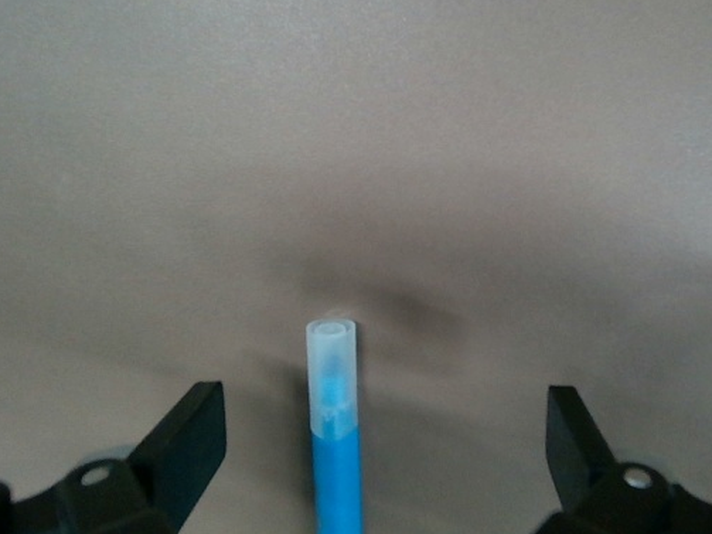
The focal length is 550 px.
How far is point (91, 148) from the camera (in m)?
0.164
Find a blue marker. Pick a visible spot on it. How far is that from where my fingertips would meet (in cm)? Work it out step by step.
Where the fingertips would meet: at (392, 398), depth ≈ 16.4 cm
Blue marker: at (331, 337), depth ≈ 17.1 cm
Forward = object depth - fingertip depth = 17.1 - 16.4 = 0.7 cm
Right of the fingertips ≈ -1.9 cm
Down from the fingertips ≈ -1.6 cm
Total distance = √(forward² + right² + down²) = √(0.7² + (-1.9)² + (-1.6)²) = 2.6 cm
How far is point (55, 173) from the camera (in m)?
0.165
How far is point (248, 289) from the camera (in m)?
0.174
